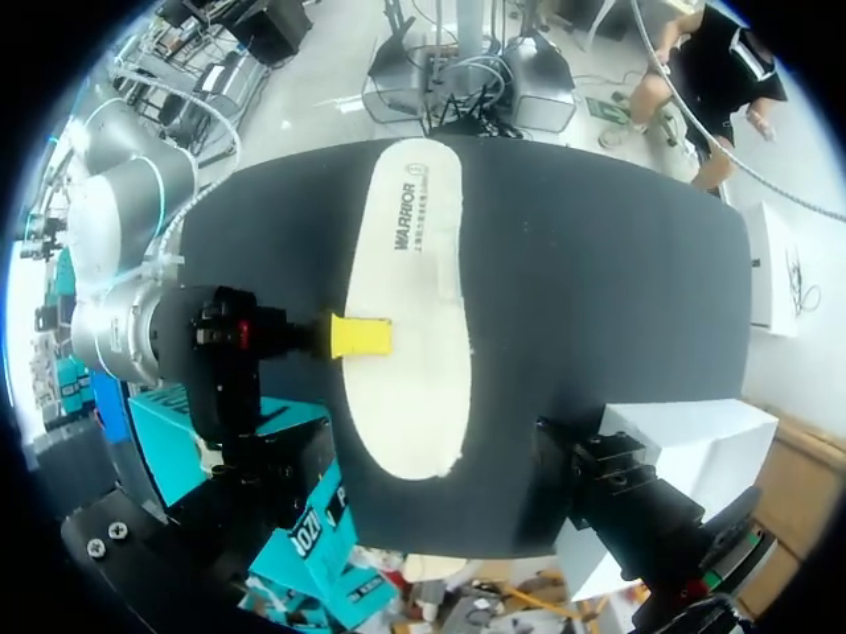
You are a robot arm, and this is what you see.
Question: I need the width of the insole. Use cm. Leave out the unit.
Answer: 7.7

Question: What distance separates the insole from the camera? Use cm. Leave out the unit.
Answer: 17.7

